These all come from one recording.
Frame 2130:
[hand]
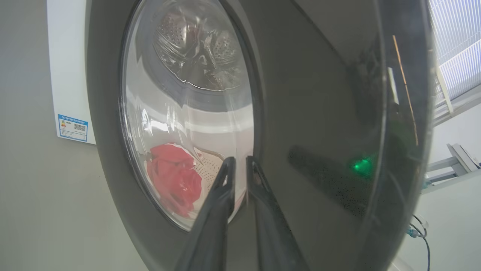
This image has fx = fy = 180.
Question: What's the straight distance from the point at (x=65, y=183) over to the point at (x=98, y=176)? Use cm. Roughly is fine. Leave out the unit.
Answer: 8

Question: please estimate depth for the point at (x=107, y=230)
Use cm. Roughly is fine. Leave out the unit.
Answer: 50

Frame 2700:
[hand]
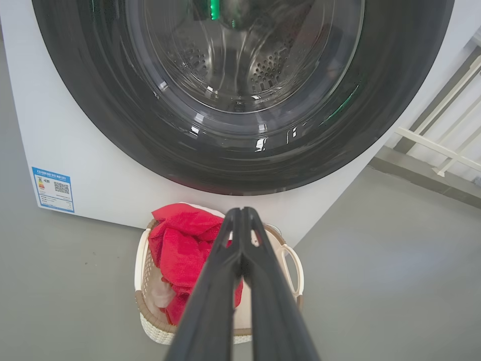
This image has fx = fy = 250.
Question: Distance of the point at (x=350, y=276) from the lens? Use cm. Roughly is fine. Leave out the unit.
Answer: 69

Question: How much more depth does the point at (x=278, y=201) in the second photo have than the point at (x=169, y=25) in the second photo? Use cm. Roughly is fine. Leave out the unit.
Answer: 18

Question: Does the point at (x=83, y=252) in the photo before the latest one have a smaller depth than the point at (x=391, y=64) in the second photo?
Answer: nope

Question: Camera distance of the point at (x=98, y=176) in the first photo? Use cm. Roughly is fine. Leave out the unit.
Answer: 56

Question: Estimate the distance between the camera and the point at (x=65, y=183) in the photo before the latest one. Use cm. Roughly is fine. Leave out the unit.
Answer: 50

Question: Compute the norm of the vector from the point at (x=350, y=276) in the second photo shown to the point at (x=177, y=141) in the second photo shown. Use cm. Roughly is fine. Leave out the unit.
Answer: 61

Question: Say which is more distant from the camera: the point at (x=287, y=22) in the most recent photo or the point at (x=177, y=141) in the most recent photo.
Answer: point at (x=177, y=141) in the most recent photo

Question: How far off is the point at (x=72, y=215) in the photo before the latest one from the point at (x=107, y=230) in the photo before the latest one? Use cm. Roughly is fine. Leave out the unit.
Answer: 10

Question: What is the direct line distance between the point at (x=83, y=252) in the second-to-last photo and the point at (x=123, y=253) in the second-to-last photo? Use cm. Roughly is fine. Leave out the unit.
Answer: 10

